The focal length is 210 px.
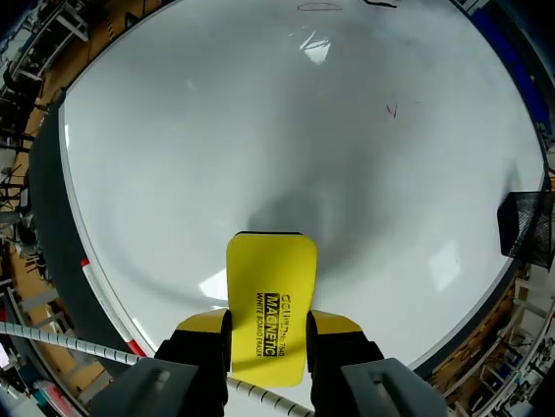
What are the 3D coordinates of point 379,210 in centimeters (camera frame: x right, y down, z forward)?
(8.3, 0.1, 15.4)

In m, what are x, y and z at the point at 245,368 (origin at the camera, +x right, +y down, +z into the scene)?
(-0.019, 0.099, 0.100)

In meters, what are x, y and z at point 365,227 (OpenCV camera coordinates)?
(0.070, 0.014, 0.154)

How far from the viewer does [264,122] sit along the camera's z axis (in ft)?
0.508

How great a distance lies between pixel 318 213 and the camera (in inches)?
6.07

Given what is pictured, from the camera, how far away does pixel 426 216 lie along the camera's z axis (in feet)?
0.503

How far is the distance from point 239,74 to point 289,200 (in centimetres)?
12.2

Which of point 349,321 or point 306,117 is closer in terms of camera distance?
point 349,321

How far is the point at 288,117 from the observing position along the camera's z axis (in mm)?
155

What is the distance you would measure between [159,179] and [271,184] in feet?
0.314

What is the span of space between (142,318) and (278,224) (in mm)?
166

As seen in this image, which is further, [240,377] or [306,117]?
[306,117]

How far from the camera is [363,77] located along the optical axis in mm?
154

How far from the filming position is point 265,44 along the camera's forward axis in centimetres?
15.5

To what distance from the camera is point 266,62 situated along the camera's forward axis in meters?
0.155

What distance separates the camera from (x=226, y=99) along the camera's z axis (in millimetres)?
155

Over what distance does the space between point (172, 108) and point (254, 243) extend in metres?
0.148

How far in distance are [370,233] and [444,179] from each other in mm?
103

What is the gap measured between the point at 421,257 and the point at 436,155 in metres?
0.098

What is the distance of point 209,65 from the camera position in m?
0.156

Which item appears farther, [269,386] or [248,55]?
[248,55]
